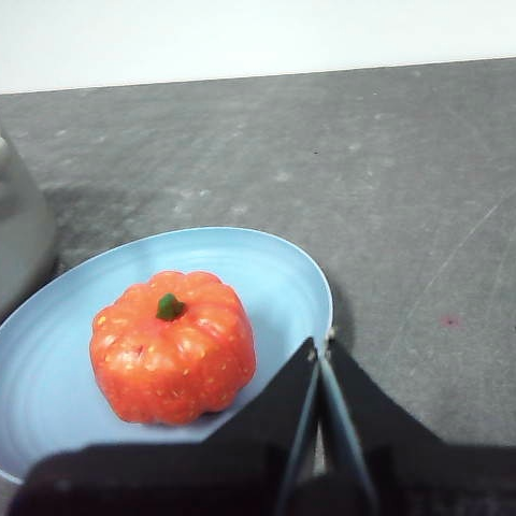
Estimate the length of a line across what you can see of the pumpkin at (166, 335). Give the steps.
Physical size ≈ 7.5 cm
Edges: (145, 282), (198, 416)
Apparent size = √((198 - 145)² + (416 - 282)²) = 144 px
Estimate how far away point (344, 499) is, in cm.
8.9
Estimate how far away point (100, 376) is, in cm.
22.9
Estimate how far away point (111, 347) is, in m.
0.226
